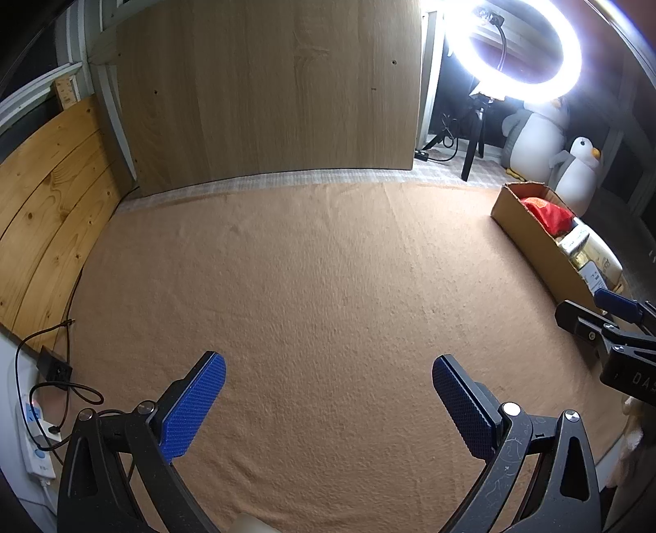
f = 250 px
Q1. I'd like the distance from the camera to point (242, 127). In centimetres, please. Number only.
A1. 35.6

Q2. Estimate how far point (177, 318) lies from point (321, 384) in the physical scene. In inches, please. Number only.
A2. 7.0

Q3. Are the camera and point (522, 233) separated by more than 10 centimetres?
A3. Yes.

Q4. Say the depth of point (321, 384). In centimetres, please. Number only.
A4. 21.5

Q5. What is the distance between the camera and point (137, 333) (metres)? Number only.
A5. 0.236

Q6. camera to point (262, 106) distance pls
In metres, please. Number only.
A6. 0.336

